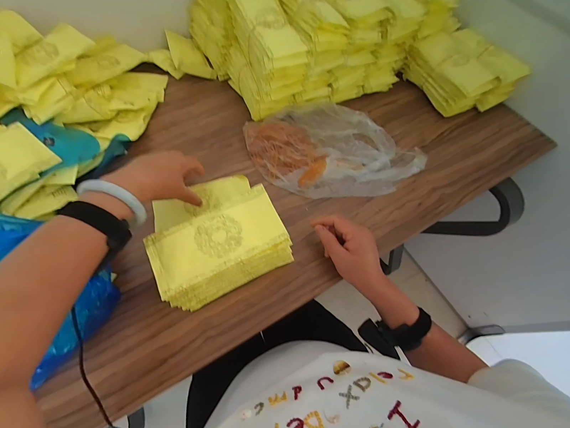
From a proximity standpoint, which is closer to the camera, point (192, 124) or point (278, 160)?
point (278, 160)

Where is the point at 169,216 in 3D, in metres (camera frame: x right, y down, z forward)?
(-0.198, 0.005, 0.442)

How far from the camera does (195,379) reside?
21.32 inches

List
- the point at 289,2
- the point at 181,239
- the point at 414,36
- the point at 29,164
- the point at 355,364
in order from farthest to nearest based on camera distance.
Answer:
the point at 414,36 → the point at 289,2 → the point at 29,164 → the point at 181,239 → the point at 355,364

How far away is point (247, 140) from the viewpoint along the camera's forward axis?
1.715 ft

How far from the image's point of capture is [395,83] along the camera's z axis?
0.633 metres

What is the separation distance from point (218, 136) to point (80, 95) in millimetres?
251

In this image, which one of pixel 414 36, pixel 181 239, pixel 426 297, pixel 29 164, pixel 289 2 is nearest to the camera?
pixel 181 239

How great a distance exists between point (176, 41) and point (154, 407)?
3.938ft

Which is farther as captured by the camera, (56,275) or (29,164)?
(29,164)

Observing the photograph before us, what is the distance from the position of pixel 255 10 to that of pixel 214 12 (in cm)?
15.7

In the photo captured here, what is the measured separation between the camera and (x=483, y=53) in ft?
1.845

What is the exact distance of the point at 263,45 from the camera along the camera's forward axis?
16.72 inches

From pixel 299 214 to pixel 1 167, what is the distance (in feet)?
1.551

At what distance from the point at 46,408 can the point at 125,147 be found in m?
0.423

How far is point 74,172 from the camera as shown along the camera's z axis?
44.1 centimetres

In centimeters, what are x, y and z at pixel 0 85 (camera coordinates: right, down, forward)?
(-47.1, -21.2, 42.9)

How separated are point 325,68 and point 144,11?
1.133 metres

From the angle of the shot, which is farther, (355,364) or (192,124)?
(192,124)

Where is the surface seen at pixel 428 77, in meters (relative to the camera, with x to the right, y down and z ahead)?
(0.321, -0.305, 0.580)

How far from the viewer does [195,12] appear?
60.4 centimetres

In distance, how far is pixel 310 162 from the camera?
486 millimetres

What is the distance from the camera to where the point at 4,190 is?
39.6 centimetres
